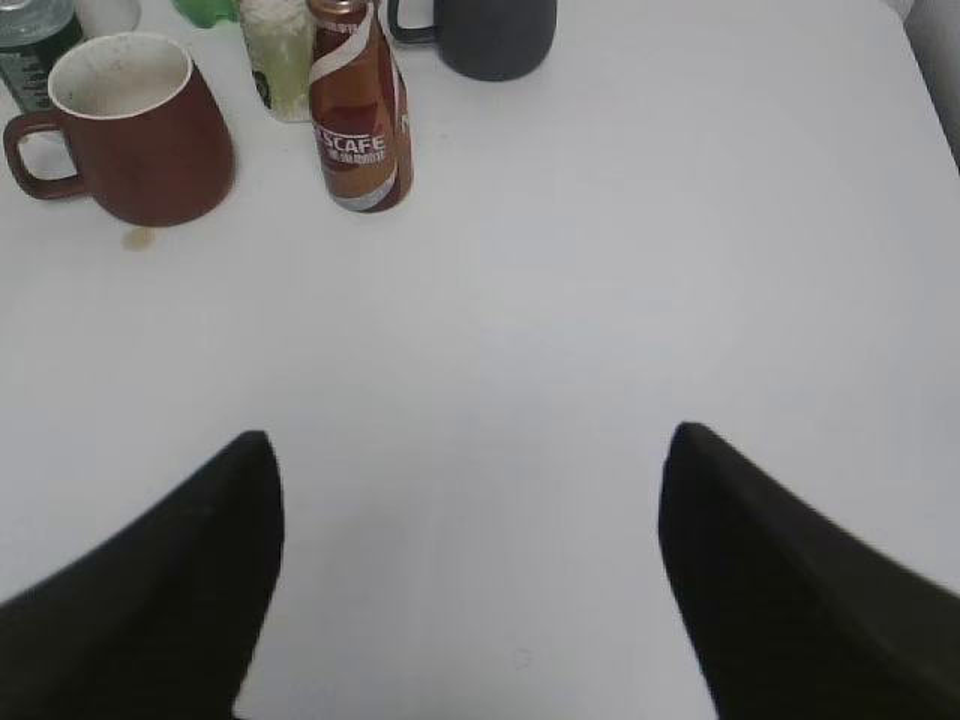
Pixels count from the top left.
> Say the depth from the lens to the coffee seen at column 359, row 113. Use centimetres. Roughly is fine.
About 40 centimetres
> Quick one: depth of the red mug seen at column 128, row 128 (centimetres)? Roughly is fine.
About 39 centimetres
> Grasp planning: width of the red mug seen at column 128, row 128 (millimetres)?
About 127 millimetres
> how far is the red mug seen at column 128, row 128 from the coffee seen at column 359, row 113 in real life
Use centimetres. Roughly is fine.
About 12 centimetres
